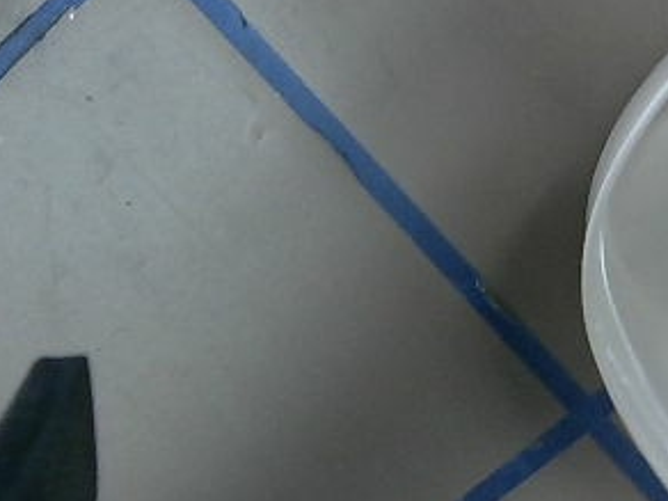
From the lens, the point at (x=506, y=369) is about 38.8 cm away.
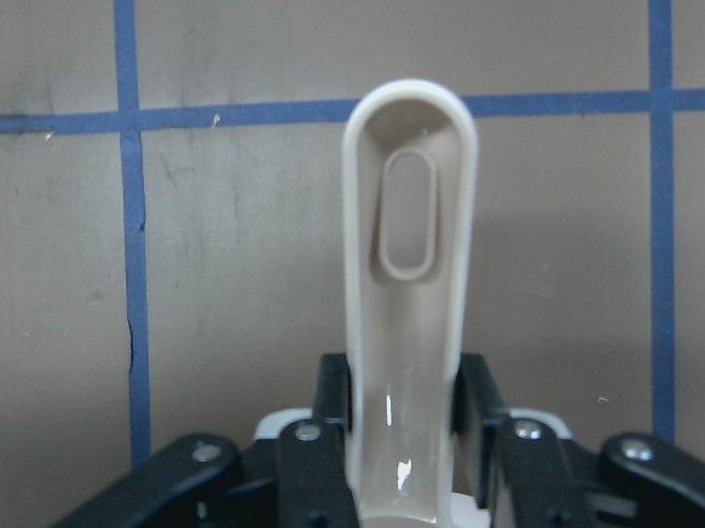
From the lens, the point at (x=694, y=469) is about 9.7 cm away.
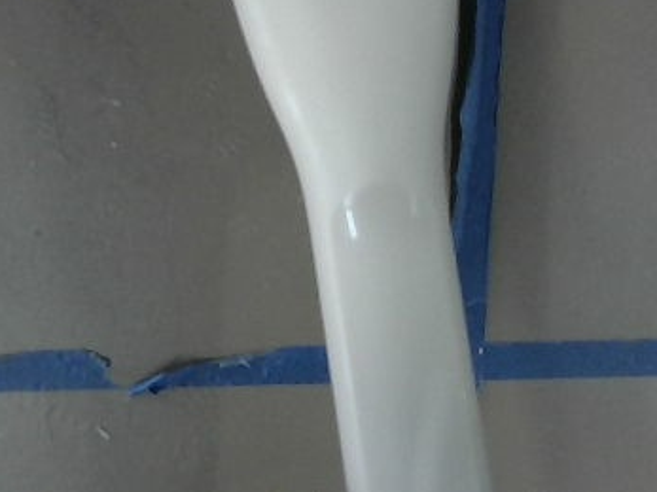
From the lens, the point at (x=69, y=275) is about 19.9 cm away.
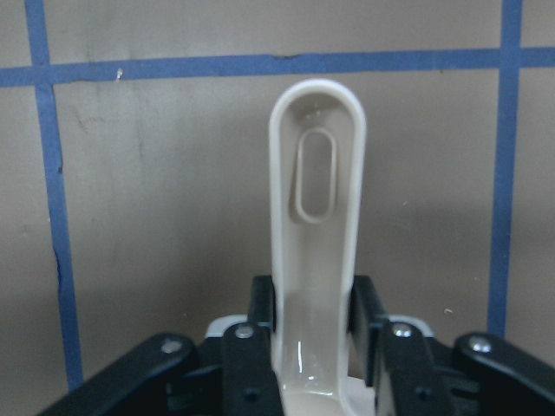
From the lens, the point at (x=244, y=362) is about 9.1 cm away.
